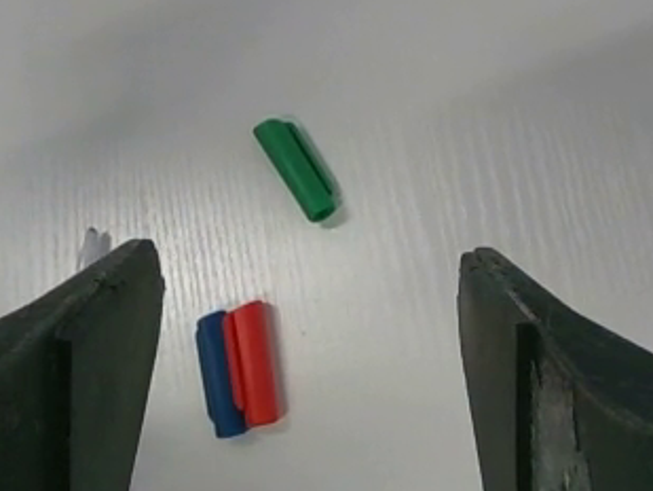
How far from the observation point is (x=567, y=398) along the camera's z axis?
0.265 feet

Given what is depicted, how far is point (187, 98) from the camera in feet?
1.062

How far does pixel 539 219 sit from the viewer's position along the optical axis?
10.68 inches

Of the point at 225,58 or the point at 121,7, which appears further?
the point at 121,7

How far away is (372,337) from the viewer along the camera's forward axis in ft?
0.924

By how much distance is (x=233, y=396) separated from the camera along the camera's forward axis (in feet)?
0.935

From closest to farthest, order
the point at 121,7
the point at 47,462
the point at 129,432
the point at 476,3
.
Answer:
the point at 47,462, the point at 129,432, the point at 476,3, the point at 121,7

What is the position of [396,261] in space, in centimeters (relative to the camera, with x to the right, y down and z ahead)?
(2.4, 0.5, 28.4)

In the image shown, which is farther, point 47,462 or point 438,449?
point 438,449

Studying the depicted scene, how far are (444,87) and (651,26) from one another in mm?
73

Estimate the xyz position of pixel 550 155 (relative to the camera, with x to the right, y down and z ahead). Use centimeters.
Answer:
(7.5, -3.0, 27.4)

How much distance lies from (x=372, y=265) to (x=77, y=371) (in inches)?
7.40

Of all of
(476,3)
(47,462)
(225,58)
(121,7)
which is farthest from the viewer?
(121,7)

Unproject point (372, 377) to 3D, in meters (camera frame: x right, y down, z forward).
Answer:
(0.015, 0.043, 0.279)

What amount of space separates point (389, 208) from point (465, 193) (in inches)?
1.06

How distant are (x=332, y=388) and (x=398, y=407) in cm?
2.3

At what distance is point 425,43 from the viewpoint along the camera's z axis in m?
0.296

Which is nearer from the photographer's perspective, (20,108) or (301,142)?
(301,142)

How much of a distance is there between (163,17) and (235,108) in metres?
0.056

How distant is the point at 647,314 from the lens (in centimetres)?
25.6

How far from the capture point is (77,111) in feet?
1.113

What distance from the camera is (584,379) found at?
0.085 m

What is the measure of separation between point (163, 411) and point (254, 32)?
0.477ft
